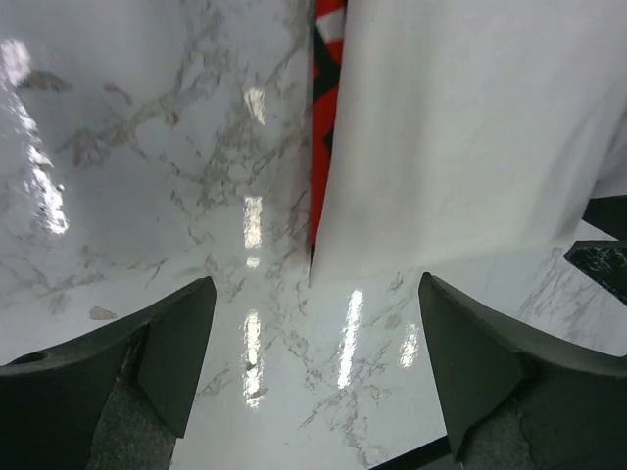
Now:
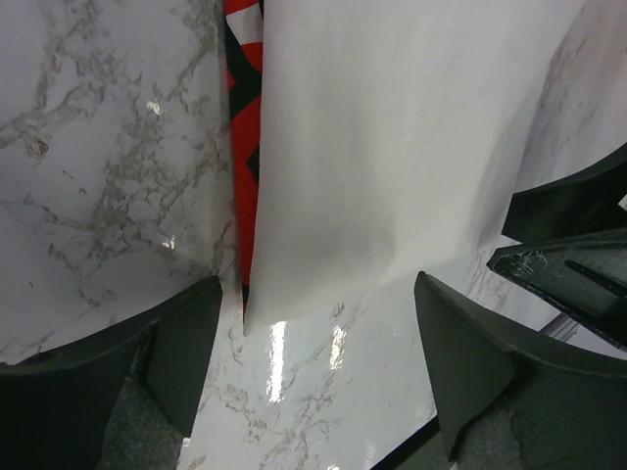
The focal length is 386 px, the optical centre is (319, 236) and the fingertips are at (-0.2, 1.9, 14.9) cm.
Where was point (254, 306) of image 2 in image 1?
[317, 267]
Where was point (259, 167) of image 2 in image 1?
[332, 145]
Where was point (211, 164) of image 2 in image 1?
[294, 140]
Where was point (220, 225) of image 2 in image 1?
[298, 192]
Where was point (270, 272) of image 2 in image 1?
[331, 241]
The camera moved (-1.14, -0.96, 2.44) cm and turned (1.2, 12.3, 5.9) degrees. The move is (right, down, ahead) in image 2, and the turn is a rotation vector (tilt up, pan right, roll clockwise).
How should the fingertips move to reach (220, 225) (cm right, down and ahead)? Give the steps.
In image 1: (298, 192)
Lens distortion: small, but the parallax is too slight for a reliable depth
Depth: about 14.4 cm
Right of the camera = (x - centre x) * depth / focal length = (220 - 319) * 14.4 / 386 = -3.7 cm
Down from the camera = (y - centre y) * depth / focal length = (225 - 236) * 14.4 / 386 = -0.4 cm
From the fingertips = (right, down, depth) - fingertips = (-3.7, -0.4, 14.4) - (-0.2, 1.9, 14.9) = (-3.5, -2.3, -0.5) cm
Between the fingers? no
